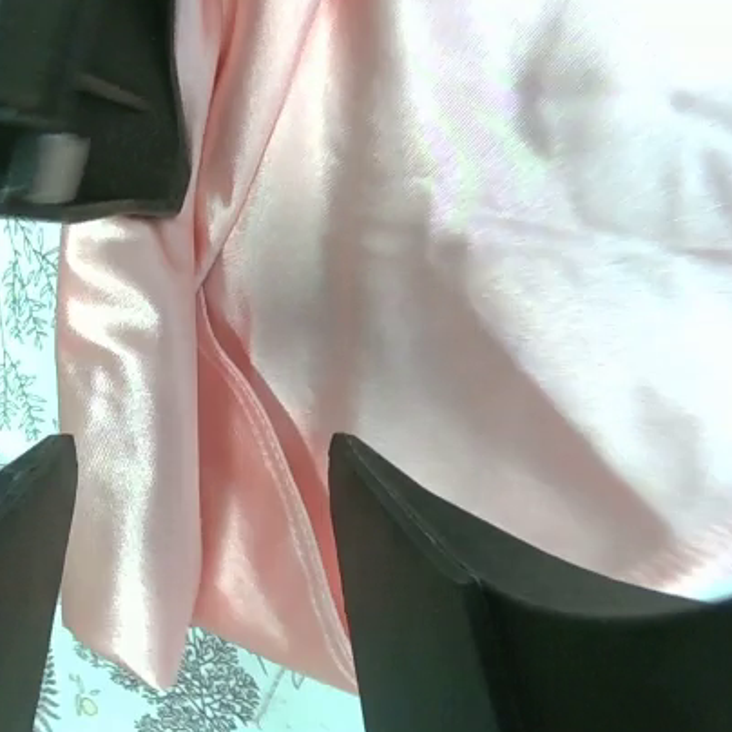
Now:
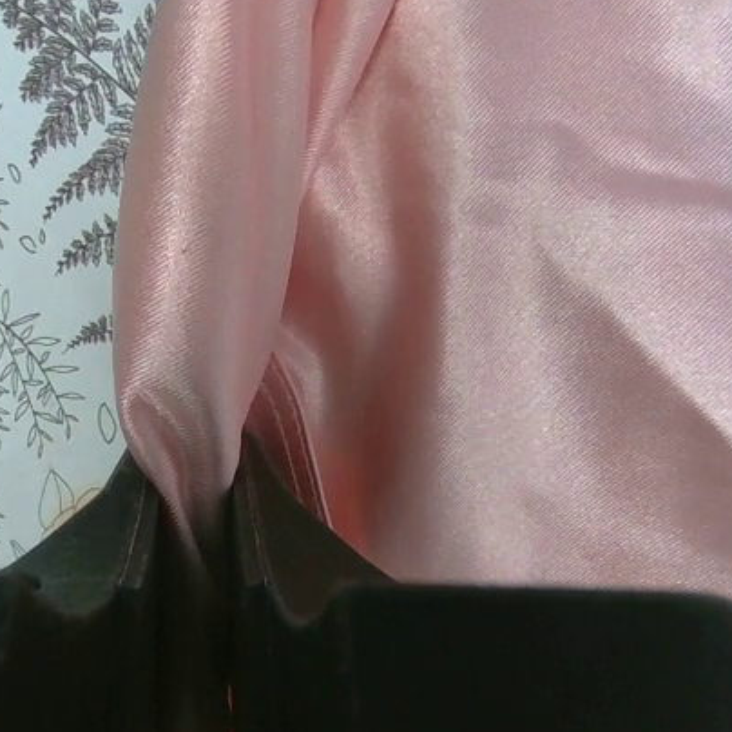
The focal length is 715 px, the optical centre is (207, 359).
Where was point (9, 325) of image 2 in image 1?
[44, 254]
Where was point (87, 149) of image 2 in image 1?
hidden
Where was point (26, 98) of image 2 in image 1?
hidden
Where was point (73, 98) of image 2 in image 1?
hidden
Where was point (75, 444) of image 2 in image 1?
hidden
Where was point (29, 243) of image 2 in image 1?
hidden
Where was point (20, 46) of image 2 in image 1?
hidden
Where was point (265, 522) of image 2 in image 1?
on the gripper
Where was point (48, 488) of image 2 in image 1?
hidden
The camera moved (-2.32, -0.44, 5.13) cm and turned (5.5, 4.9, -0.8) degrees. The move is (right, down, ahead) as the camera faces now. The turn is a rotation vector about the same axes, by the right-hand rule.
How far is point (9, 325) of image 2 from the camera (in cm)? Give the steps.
Match in image 1: (44, 254)
Lens distortion: small
With the camera's turn undone = (44, 254) rotated by (-5.5, -4.9, 0.8) degrees = (-19, 319)
Shift in x = -19 − 9 = -28 px
Pixels from centre = -19 − 207 = -226 px
Depth = (focal length × move right − pixels from centre × move ahead) ÷ shift = (715 × (-2.32) − (-226) × 5.13) ÷ (-28) = (-1658.8 − (-1159.38)) ÷ (-28) = -499.42 ÷ (-28) = 17.8 cm
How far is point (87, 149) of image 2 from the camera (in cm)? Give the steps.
Match in image 1: hidden, so can't triangulate
Depth ≈ 15.9 cm
